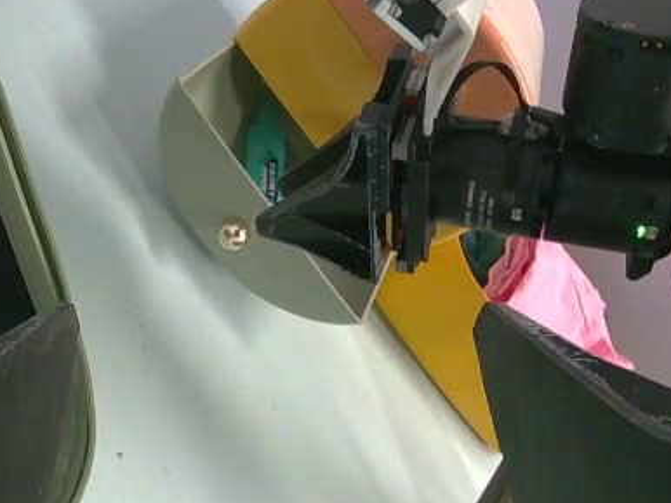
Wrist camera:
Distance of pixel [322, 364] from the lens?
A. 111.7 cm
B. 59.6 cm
B
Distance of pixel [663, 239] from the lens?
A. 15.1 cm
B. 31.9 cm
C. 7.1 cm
B
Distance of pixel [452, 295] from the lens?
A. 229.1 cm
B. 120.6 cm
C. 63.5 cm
C
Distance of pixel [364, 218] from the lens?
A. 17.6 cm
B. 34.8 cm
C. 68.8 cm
B
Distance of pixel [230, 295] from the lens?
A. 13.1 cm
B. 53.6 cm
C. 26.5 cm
B
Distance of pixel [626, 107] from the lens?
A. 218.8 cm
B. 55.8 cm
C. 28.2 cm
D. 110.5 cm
C
